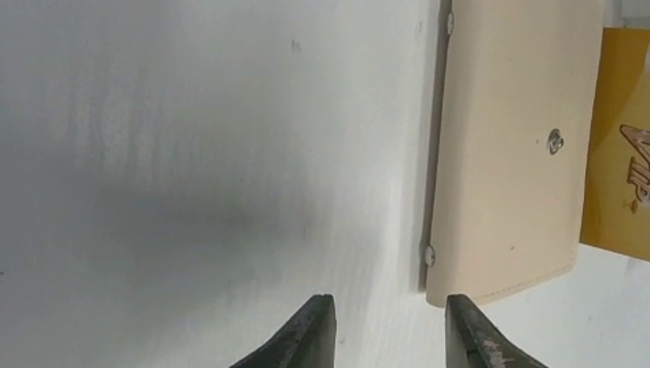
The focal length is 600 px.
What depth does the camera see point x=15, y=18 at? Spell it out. Twelve centimetres.
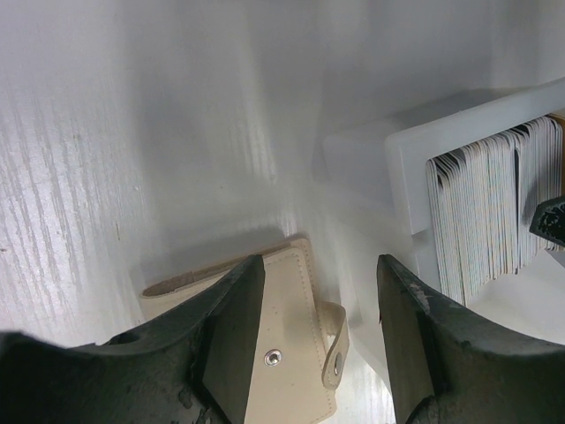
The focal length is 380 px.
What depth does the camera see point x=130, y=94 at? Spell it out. Fifteen centimetres.
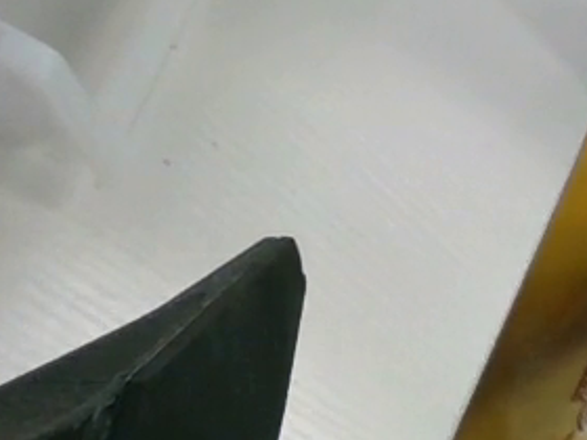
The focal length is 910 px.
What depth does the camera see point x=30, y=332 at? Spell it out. Thirty-two centimetres.
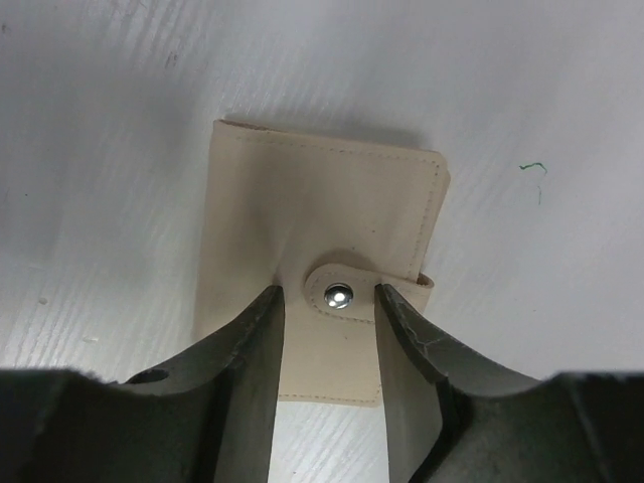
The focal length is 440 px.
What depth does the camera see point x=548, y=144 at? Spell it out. Fifteen centimetres.
